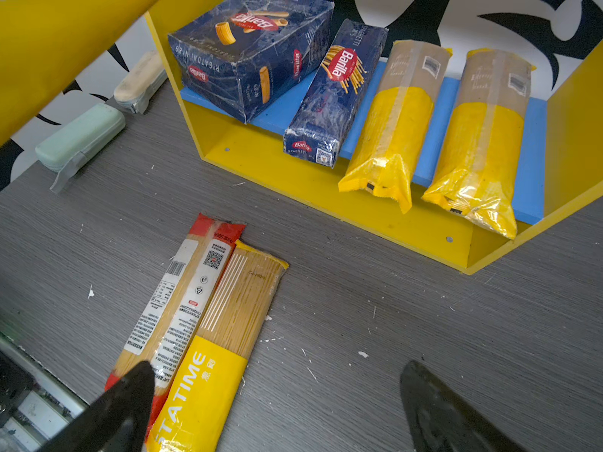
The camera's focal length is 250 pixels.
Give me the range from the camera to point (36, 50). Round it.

In camera coordinates, point (36, 50) has a depth of 0.11 m.

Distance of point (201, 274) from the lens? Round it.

From the lens, point (201, 274) is about 0.36 m away.

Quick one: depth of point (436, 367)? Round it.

From the viewpoint of this photo, point (436, 367) is 0.34 m away.

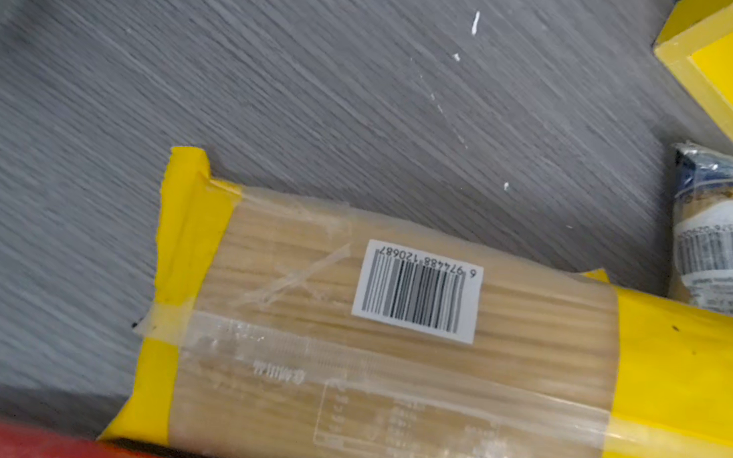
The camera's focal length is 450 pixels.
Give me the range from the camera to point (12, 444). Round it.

In camera coordinates, point (12, 444) has a depth of 0.13 m.

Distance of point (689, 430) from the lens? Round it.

From the lens, point (689, 430) is about 0.13 m away.

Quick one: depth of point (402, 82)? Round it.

From the viewpoint of this photo, point (402, 82) is 0.19 m away.

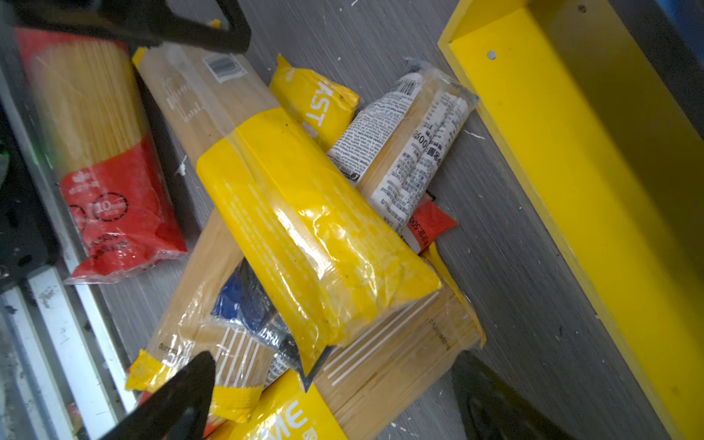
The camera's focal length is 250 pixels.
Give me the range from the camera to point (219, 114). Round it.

In camera coordinates, point (219, 114) has a depth of 0.18 m.

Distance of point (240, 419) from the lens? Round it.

From the lens, point (240, 419) is about 0.16 m away.

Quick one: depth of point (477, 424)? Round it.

From the viewpoint of this photo, point (477, 424) is 0.08 m away.

